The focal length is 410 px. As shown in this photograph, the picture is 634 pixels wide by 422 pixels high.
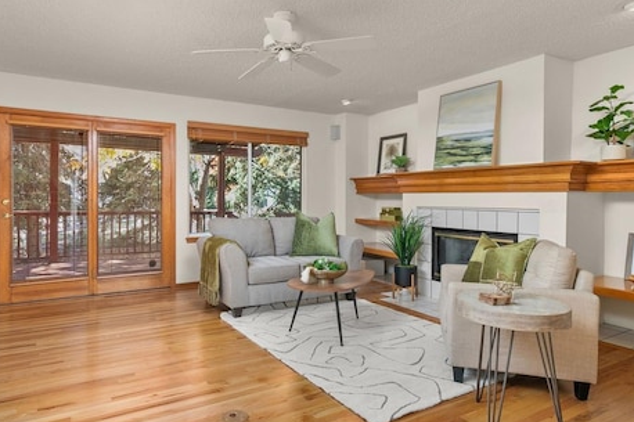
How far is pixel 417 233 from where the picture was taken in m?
5.04

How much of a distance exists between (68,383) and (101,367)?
0.90ft

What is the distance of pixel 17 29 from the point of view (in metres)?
3.04

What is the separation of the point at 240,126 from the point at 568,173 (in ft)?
12.6

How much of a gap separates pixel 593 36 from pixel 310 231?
3.12 m

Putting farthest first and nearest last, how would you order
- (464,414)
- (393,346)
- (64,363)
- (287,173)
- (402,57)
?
(287,173) → (402,57) → (393,346) → (64,363) → (464,414)

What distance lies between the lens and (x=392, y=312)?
4297 millimetres

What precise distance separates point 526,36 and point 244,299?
3.38 metres

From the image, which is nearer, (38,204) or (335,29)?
(335,29)

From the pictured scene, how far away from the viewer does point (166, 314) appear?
402cm

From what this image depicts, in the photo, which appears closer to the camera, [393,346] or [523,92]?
[393,346]

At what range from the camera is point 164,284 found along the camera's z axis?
5112mm

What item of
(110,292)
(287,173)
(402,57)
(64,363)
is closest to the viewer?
(64,363)

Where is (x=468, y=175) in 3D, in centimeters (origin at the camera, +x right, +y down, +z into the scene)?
(158, -38, 452)

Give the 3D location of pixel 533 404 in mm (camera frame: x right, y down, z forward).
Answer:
(1209, 1093, 2481)

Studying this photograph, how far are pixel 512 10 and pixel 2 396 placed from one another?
4.15 metres

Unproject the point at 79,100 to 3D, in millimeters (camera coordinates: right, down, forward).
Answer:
(-2763, -1286, 4537)

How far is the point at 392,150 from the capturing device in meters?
6.21

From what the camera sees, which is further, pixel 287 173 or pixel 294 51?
pixel 287 173

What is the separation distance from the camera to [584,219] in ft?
12.8

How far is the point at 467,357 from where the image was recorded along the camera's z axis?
8.72 feet

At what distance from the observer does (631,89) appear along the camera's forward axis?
3.84m

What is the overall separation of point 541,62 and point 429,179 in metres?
1.58
